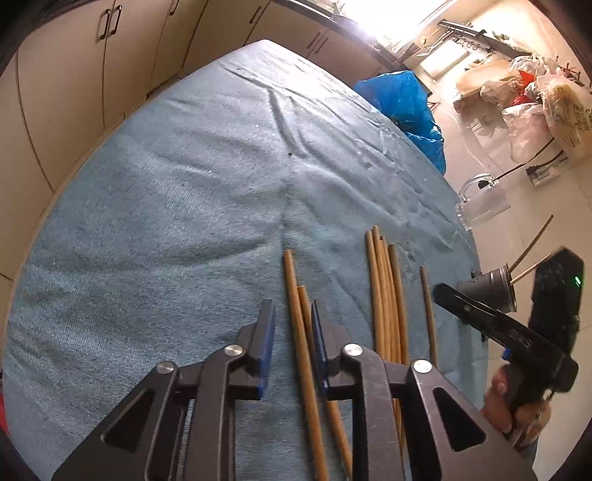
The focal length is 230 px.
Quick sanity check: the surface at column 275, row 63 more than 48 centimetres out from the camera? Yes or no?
No.

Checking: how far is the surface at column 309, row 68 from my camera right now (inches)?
12.9 inches.

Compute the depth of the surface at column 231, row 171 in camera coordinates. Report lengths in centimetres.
15.5 centimetres.

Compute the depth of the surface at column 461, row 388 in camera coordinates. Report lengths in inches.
9.0 inches.

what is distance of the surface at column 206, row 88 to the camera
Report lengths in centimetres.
17.4 centimetres.

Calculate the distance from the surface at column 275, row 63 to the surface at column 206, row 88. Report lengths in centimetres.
17.7 centimetres.

